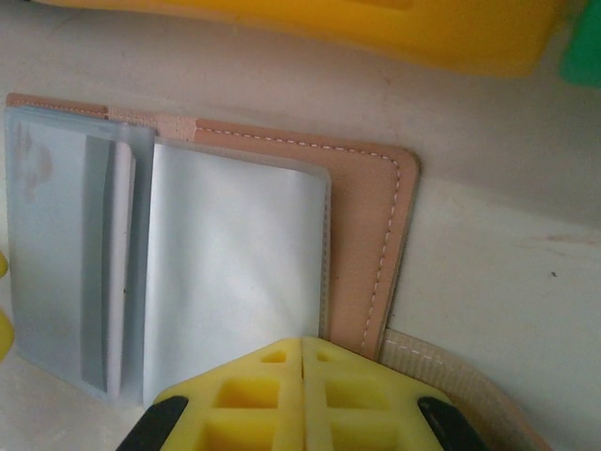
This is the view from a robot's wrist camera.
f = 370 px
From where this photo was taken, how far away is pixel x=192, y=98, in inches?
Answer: The camera is 4.1in from pixel x=192, y=98.
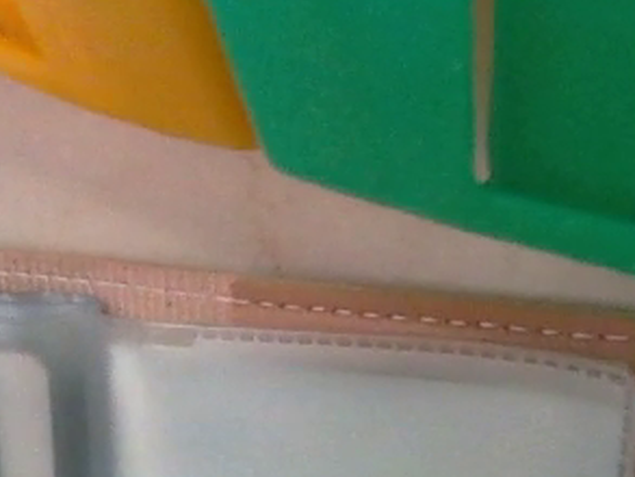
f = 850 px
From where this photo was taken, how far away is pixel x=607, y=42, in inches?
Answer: The camera is 1.5in from pixel x=607, y=42.
